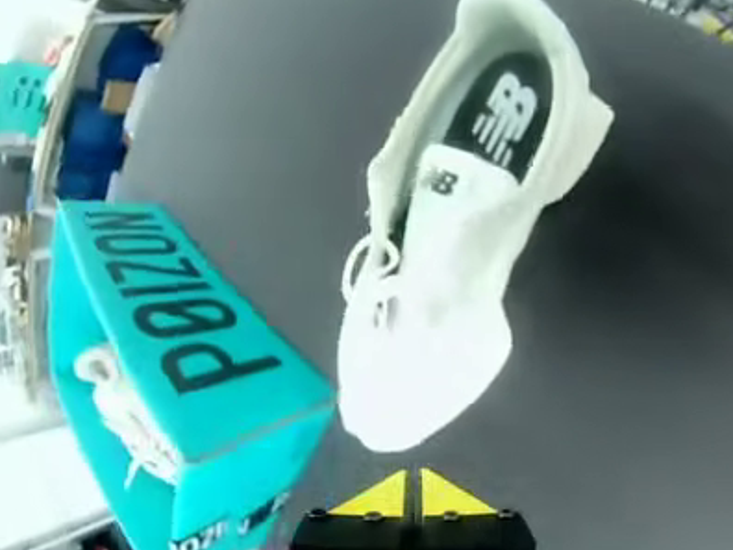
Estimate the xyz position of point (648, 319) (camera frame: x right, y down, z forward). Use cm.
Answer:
(17.0, 2.2, 19.2)

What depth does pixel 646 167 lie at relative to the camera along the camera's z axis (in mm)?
191

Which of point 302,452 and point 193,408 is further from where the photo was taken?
point 302,452

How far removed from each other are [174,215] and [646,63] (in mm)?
525

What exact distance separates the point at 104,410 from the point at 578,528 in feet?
1.69

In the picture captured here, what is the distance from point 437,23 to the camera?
0.886ft

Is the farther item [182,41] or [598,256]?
[182,41]

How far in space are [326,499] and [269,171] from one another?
324 millimetres

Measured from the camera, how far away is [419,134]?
7.80 inches

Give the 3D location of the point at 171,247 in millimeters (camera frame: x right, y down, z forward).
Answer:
(-222, -37, 405)

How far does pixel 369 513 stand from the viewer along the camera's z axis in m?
0.08

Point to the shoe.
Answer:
[435, 315]

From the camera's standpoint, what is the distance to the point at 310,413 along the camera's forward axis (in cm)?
28.9

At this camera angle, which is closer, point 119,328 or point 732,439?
point 732,439

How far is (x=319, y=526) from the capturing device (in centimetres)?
7.1

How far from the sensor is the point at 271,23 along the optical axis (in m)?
0.38

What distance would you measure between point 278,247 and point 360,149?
11.8 centimetres

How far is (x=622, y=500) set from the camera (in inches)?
7.56
